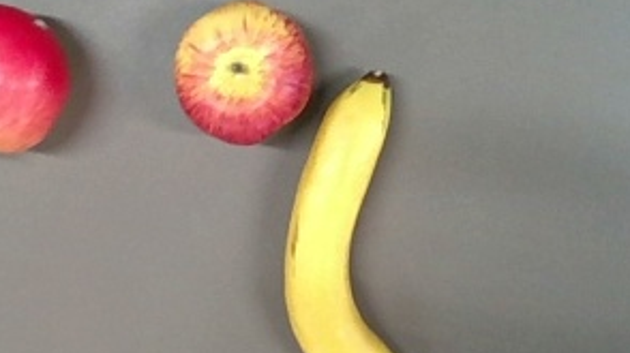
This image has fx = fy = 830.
> Between the banana at pixel 341,347 and the apple at pixel 243,60, which is nearer the lens?
the apple
> Tell me if the apple at pixel 243,60 would slide into a 5 cm opening without touching the sides. Answer yes or no.
no
